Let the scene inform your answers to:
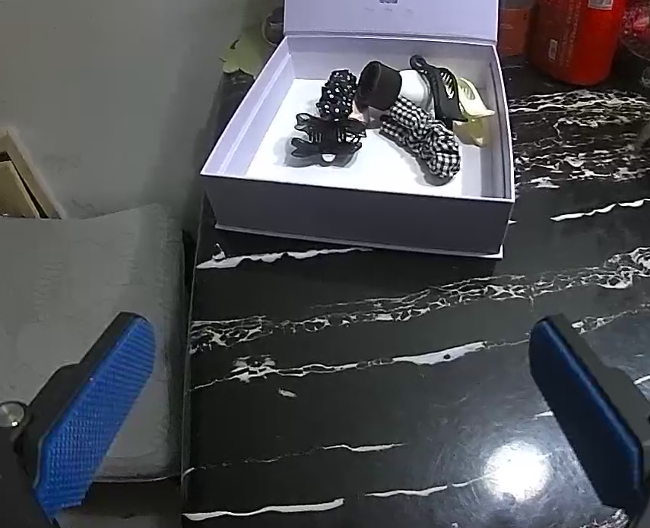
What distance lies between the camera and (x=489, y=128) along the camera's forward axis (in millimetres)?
386

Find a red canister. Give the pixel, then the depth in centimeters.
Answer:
[583,11], 36.8 centimeters

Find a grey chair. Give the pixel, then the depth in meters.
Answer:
(39, 267), 0.720 meters

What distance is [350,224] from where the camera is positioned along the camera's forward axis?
0.33m

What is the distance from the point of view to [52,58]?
0.59m

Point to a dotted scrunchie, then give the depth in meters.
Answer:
(337, 89), 0.383 meters

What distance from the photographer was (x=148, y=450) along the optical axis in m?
0.56

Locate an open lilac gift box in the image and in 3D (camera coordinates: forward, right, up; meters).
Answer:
(359, 214), at (0.319, 0.024, 0.034)

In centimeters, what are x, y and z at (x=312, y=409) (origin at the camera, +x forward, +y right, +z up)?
(27.7, -0.8, -8.9)

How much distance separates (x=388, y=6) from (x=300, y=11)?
0.304ft

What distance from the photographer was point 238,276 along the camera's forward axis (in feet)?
1.12

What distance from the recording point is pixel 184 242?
82.2 centimetres

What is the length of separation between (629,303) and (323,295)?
0.729 ft

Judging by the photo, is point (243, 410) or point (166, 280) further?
point (166, 280)

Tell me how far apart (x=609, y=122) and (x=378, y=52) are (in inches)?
10.04

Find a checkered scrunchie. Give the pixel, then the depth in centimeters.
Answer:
(424, 139), 37.4 centimeters

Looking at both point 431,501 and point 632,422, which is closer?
point 632,422

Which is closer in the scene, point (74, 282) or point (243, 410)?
point (243, 410)

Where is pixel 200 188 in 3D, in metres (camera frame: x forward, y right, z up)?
(0.819, -0.227, 0.132)

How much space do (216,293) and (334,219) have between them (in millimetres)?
101

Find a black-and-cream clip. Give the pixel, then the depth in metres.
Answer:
(455, 97), 0.382 metres

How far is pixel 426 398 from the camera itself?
0.893 ft

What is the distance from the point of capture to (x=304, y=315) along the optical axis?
1.039 feet
